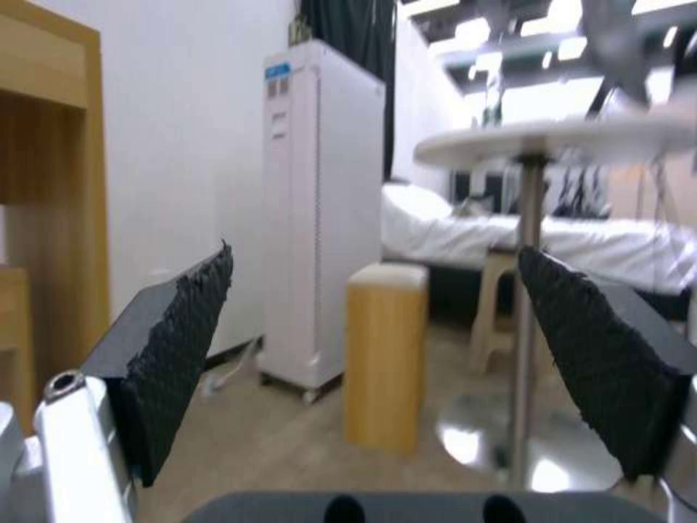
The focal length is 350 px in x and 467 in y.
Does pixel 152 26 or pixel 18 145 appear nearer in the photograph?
pixel 18 145

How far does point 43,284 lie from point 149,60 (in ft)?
3.106

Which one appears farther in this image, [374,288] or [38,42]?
[374,288]

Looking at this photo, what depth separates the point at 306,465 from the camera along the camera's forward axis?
108.2 cm

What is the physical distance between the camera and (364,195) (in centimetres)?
161.5

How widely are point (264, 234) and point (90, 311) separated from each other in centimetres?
87.3

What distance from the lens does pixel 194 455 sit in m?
1.110

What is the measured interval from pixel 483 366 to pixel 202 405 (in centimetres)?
129.4

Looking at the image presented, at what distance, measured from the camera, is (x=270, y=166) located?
1435 millimetres

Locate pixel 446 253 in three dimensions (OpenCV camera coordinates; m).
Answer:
(0.646, -0.037, 2.363)

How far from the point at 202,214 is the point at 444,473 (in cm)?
129.3

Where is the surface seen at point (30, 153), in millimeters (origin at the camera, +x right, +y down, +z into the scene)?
(-634, -159, 695)

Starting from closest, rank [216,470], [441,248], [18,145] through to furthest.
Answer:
1. [18,145]
2. [216,470]
3. [441,248]

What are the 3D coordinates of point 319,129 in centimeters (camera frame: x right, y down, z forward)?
(-11.4, -36.7, 132.0)

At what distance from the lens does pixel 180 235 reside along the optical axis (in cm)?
154.1

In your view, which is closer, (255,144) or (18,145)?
(18,145)

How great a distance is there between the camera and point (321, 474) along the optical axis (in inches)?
41.07

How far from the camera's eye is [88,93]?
58.8 cm

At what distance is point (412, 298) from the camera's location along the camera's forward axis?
1096 mm

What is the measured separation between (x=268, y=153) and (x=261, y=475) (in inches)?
35.52

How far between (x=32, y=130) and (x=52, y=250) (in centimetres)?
17.8

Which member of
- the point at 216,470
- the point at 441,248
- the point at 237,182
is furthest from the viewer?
the point at 441,248

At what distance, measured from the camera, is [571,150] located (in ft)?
3.239
